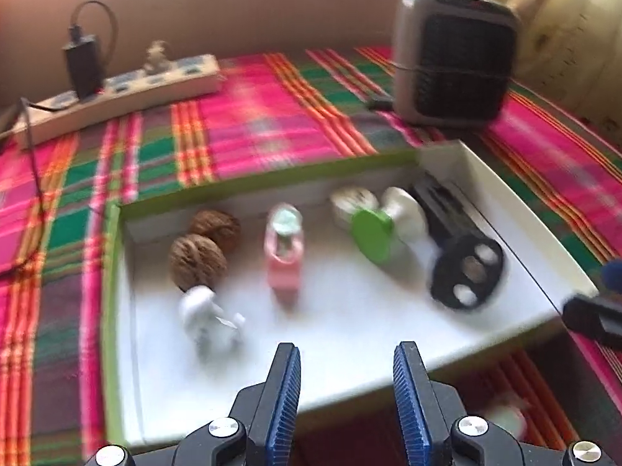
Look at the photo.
If this photo were turned upside down, which would then appear higher in it: the power strip or the pink clip?
the pink clip

Suppose a leash fixed at the camera lets a toy go as far as the pink clip at most. Could the toy get to the power strip?
no

In a top-to-bottom list of what's in the photo, would the power strip be placed ahead of the pink clip?
yes

